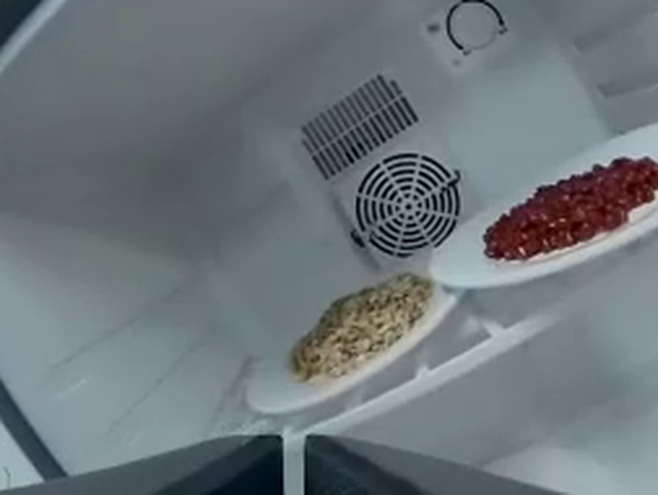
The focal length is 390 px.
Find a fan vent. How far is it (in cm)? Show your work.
Position in the image: (409, 207)
Opposite edges: (355, 205), (459, 205)
Size in the image = 459 - 355 = 104 px
Actual size ≈ 8.2 cm
Distance from the camera = focal length * actual size / size in the image = 390 * 8.2 / 104 = 30.7 cm
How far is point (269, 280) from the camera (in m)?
0.34
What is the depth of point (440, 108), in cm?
28.4
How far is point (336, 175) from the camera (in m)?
0.31
